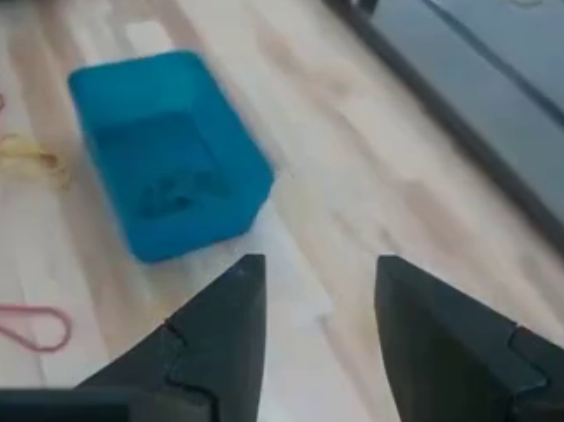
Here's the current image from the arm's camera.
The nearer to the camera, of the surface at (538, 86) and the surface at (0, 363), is the surface at (0, 363).
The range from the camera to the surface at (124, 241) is 47.2 cm.
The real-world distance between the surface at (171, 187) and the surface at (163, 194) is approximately 1.1 cm.
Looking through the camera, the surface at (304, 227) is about 51.4 cm away.
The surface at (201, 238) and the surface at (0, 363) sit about 17.0 cm from each other.
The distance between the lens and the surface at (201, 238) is 46.6 cm.
